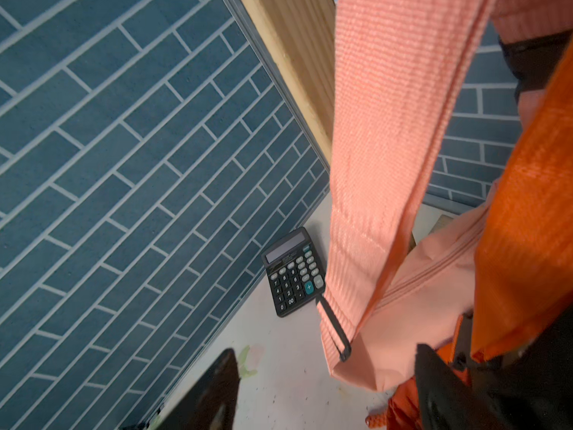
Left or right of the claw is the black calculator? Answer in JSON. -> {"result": "left"}
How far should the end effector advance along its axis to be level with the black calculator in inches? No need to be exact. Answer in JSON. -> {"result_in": 14}
